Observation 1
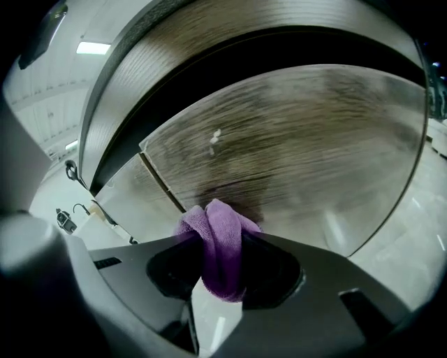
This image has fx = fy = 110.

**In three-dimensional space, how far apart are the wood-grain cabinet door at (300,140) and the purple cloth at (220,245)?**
9.9 cm

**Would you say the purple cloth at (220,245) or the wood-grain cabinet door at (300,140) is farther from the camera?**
The purple cloth

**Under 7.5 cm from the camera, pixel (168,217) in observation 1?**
No

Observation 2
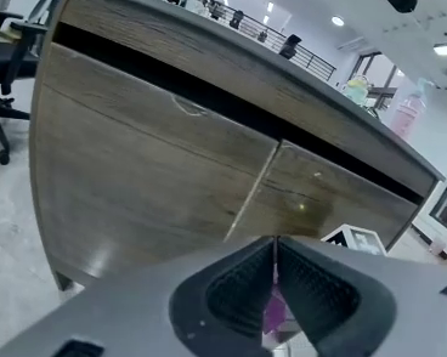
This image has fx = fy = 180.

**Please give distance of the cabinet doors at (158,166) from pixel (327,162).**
24.1 cm

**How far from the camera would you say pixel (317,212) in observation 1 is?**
10.3 cm

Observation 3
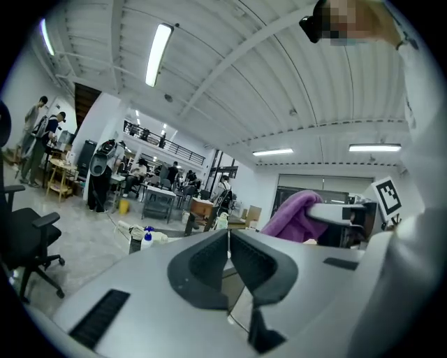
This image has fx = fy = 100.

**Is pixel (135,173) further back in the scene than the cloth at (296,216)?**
Yes

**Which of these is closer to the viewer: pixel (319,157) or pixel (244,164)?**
Pixel (319,157)

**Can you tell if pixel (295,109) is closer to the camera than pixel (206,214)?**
Yes

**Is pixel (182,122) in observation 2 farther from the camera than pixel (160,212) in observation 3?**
No

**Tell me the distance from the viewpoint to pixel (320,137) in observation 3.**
189.6 cm

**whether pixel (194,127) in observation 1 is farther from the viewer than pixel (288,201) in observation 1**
No

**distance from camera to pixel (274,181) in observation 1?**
7.8 cm

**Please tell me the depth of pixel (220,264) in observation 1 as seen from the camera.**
8.0 cm

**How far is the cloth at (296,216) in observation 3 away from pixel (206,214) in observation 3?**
316.9 cm

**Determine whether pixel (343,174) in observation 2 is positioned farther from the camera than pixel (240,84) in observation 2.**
Yes

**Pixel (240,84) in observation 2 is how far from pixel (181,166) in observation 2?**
13.3 cm

